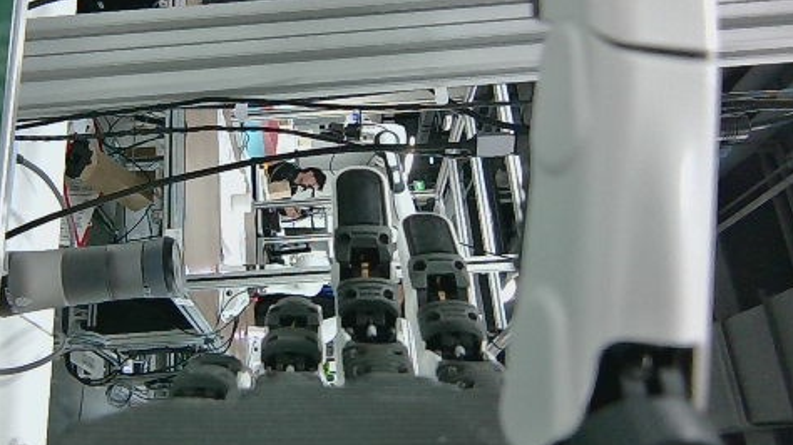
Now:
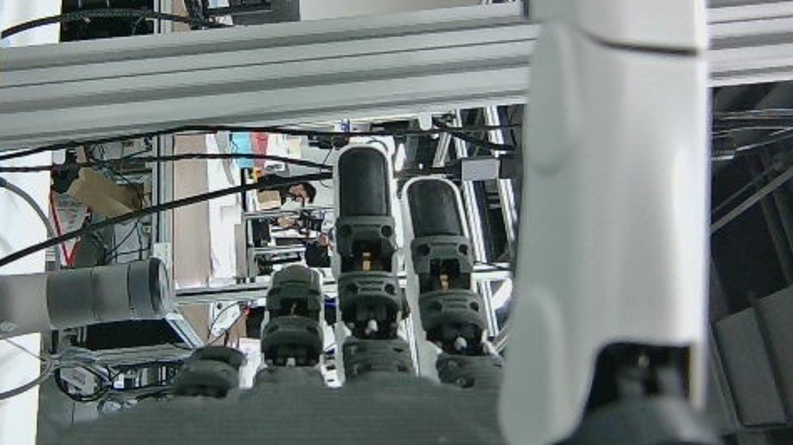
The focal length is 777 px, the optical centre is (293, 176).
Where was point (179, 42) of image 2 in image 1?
[196, 15]
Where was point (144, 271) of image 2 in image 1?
[158, 249]
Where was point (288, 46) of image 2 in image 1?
[303, 20]
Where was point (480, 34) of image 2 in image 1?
[493, 11]
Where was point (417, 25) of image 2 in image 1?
[431, 2]
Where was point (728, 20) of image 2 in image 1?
[739, 1]
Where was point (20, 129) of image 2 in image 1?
[41, 98]
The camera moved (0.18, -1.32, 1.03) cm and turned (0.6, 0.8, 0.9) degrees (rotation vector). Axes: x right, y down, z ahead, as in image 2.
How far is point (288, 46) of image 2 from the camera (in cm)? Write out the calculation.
In image 1: (303, 20)
Lens distortion: small
Without the rotation = (303, 20) rotated by (-0.6, -0.8, -0.9) degrees = (290, 28)
Shift in y = 28 - 46 = -18 px
Pixels from centre = 28 - 176 = -148 px
Depth = (focal length · move down - pixels from centre · move ahead) / shift = (777 · (-1.32) - (-148) · 1.03) / (-18) = (-1025.64 - (-152.44)) / (-18) = -873.2 / (-18) = 48.5 cm
